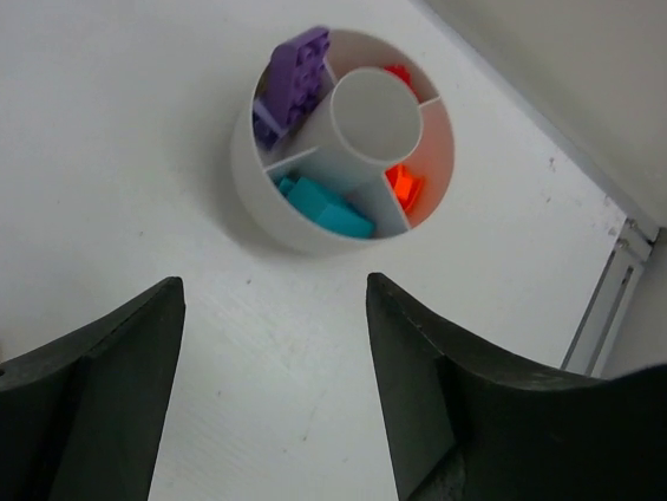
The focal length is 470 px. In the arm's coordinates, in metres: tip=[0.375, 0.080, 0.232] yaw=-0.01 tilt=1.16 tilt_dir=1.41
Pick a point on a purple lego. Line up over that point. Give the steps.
Purple lego: pixel (295, 69)
Going straight down, the gripper lands at: (193, 322)
Gap right in the image ≈ 0.042 m
Gap up in the image ≈ 0.146 m
Image right, in the arm's axes = (cos(yaw), sin(yaw)) = (cos(-0.01), sin(-0.01)) = (1.000, -0.010)
Image up, in the arm's axes = (-sin(yaw), cos(yaw)) = (0.010, 1.000)
Move = gap right × image right + gap up × image up = 0.042 × (1.000, -0.010) + 0.146 × (0.010, 1.000) = (0.043, 0.146) m
Goal = tip + move = (0.375, 0.080) + (0.043, 0.146) = (0.418, 0.226) m
Length of the move = √(0.043² + 0.146²) = 0.152 m
Already lined up (within 0.02 m)? 0.152 ≥ 0.02, so no
